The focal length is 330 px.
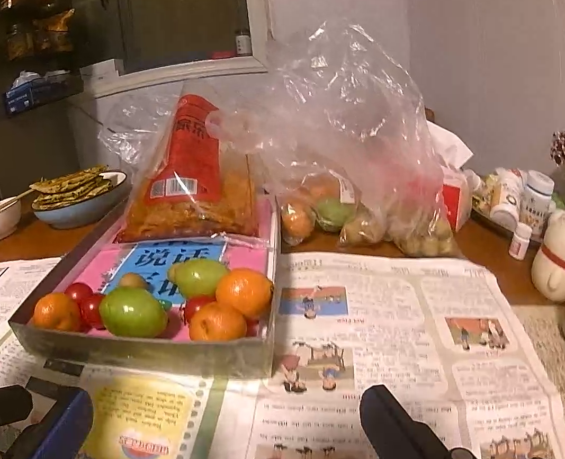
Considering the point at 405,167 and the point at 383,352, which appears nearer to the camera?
the point at 383,352

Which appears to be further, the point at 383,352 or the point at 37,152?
the point at 37,152

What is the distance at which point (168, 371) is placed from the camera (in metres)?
0.21

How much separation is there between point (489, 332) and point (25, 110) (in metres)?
1.27

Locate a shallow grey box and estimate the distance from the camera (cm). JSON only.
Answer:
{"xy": [148, 353], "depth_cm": 19.5}

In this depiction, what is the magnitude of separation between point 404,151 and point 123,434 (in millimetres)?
340

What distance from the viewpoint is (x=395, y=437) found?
7.8 cm

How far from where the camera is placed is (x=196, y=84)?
427 mm

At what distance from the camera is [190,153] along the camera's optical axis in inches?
15.20

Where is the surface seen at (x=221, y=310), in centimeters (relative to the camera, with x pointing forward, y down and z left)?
(20.5, 5.3, 4.0)

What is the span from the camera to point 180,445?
0.16 meters

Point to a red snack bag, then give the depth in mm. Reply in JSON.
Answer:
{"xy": [193, 179], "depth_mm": 369}

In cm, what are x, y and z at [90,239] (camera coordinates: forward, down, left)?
(34.5, 0.4, 23.0)

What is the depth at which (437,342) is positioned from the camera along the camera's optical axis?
24.1 centimetres

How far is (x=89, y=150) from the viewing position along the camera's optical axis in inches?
50.86

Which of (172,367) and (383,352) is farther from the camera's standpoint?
(383,352)

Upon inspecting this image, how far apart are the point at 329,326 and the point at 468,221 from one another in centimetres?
35.8

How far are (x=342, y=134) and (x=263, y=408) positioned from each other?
0.862 ft

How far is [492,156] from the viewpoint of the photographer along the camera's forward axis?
0.88 m
